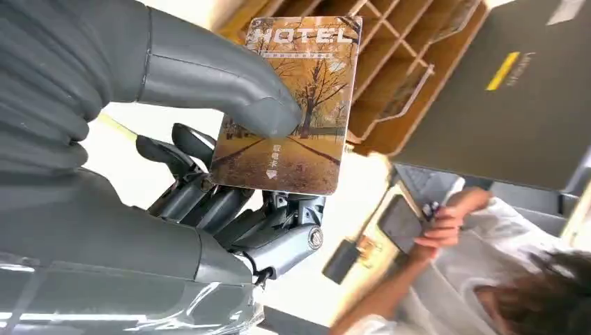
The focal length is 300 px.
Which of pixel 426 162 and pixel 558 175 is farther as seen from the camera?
pixel 426 162

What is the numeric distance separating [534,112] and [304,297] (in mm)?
403

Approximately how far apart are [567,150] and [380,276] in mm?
405

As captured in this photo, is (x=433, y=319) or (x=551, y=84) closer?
(x=551, y=84)

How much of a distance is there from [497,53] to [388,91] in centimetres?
29.8

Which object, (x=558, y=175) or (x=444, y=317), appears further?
(x=444, y=317)

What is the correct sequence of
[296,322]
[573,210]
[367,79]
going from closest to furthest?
[367,79]
[296,322]
[573,210]

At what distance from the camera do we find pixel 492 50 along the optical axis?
46.9 centimetres

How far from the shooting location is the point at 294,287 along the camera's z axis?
1.511ft

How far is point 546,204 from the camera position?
205.4 centimetres

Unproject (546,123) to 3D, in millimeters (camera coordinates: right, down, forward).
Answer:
(277, -52, 330)

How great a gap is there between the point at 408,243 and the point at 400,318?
0.476 feet

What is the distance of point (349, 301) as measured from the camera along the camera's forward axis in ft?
1.852

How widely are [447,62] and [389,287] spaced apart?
1.456 feet

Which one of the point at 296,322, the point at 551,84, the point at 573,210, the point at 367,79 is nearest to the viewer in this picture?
the point at 367,79

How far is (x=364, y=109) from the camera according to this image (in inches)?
11.43

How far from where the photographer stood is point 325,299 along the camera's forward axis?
0.519 metres

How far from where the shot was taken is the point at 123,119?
266mm

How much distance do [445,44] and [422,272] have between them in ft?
1.599

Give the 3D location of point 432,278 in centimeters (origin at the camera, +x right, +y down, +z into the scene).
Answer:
(28.2, 22.5, 62.0)

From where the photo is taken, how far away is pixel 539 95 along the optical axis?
35.7cm

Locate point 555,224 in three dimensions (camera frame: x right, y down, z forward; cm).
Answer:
(169.0, 35.5, 194.5)

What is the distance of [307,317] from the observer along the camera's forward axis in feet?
1.649
